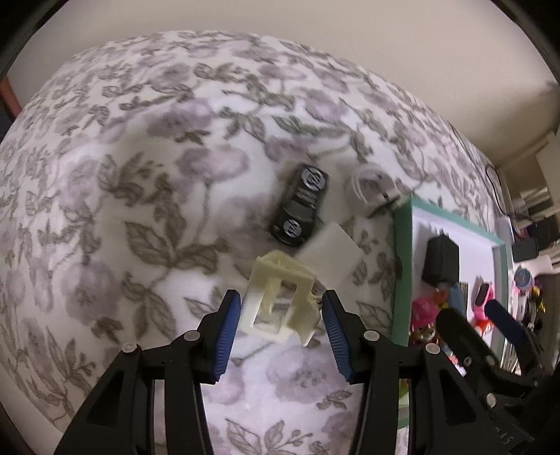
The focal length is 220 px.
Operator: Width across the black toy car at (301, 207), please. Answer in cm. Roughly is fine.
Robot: About 3 centimetres
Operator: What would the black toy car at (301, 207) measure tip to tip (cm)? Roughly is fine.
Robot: About 7 centimetres
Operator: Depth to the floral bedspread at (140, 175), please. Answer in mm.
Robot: About 162 millimetres
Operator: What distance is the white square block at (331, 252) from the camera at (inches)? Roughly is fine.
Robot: About 6 inches
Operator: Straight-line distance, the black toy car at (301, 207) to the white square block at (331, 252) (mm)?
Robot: About 41 millimetres
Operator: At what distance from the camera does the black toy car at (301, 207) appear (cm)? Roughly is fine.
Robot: About 16 centimetres
